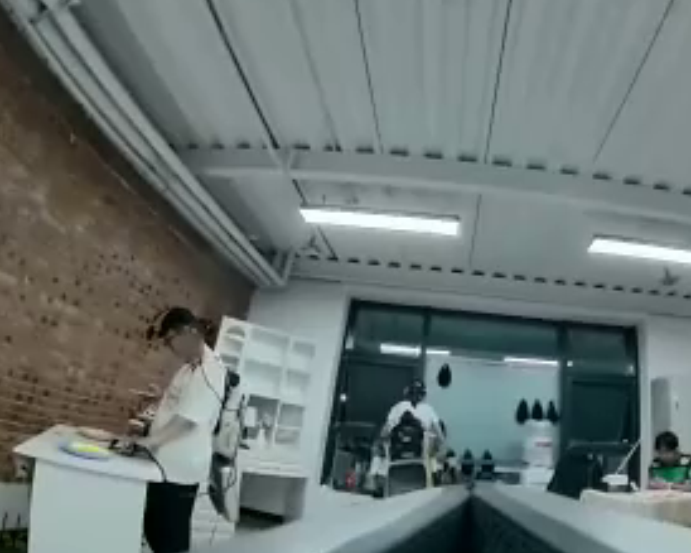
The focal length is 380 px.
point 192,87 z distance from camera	2.4 metres
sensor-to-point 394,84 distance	2.0 metres
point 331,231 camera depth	3.8 metres
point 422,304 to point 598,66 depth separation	2.7 metres
